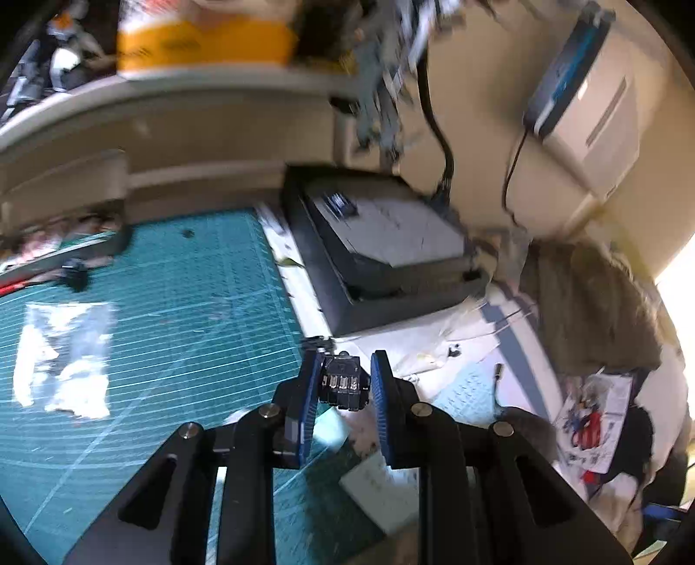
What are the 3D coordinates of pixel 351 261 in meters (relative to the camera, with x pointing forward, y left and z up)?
(0.164, -0.003, 0.018)

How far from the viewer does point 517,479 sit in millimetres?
39

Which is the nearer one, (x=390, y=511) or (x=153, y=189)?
(x=390, y=511)

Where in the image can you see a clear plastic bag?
(62, 356)

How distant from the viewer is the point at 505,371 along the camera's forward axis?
0.205m

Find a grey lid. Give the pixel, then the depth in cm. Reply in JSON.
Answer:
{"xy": [382, 257], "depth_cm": 17.1}

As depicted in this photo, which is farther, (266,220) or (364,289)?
(266,220)

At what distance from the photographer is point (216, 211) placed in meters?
0.231

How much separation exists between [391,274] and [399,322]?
51 mm

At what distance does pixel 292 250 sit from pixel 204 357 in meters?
0.118

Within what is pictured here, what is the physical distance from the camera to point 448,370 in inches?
7.50

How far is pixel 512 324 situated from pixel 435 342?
1.324 feet

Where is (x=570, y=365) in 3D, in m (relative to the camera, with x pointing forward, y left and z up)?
(0.442, -0.525, -0.173)

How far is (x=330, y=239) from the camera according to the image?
7.08 inches

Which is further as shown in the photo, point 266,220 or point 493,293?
point 493,293

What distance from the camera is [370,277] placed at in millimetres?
162

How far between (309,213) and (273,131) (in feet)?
0.522

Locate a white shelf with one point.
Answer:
[173,81]

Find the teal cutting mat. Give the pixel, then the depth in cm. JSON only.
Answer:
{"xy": [173, 304], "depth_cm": 16.3}

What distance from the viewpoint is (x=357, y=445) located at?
0.470ft

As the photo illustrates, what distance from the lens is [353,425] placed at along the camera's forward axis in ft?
0.495

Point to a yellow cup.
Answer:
(203, 39)
